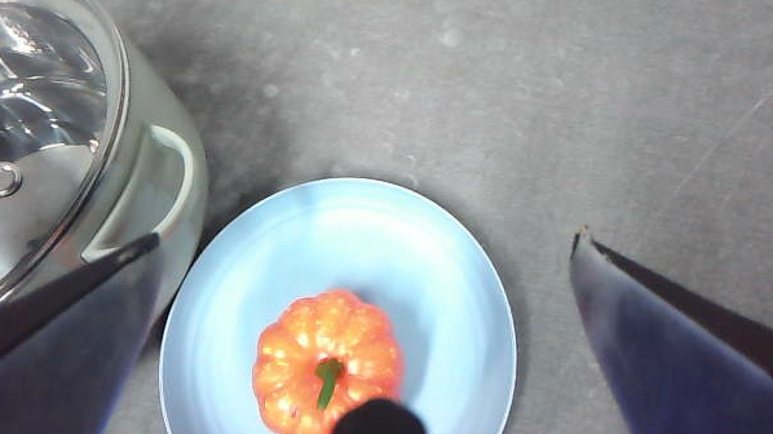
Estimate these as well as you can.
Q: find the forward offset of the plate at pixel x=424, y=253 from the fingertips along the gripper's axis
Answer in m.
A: 0.198
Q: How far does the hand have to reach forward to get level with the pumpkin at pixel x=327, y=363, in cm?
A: 11.2
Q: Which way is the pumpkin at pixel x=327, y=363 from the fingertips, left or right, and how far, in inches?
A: left: 0.8
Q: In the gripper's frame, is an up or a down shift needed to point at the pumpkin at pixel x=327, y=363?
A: down
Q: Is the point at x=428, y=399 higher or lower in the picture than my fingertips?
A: lower
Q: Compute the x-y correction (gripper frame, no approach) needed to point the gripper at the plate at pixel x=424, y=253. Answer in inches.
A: right: 1.4 and down: 5.1
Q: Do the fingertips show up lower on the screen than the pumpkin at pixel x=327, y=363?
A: no
